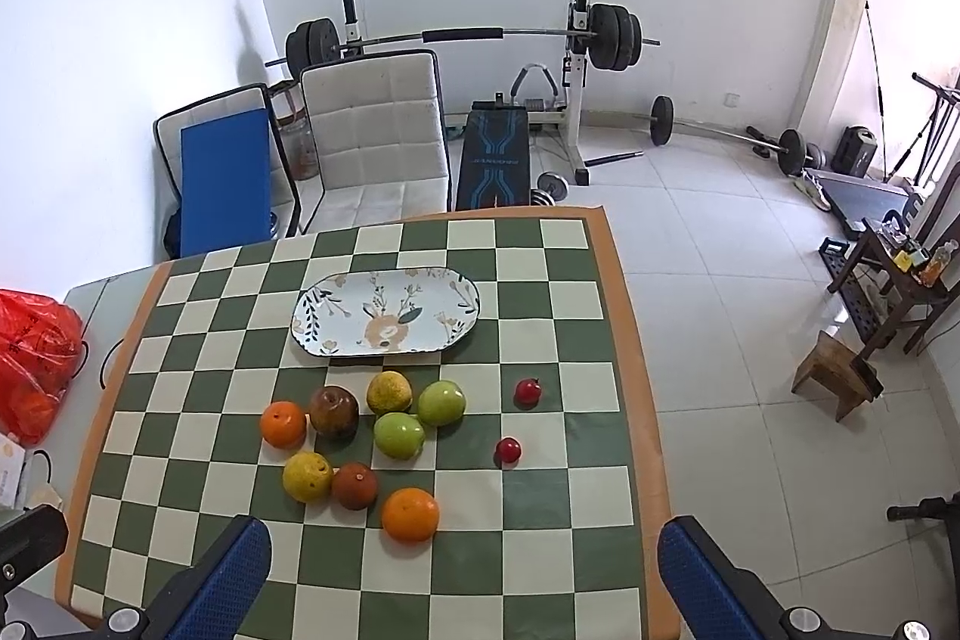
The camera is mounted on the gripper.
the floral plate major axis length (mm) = 278
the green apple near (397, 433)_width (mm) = 59
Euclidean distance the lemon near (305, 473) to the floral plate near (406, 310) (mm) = 287
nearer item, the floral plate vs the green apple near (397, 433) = green apple
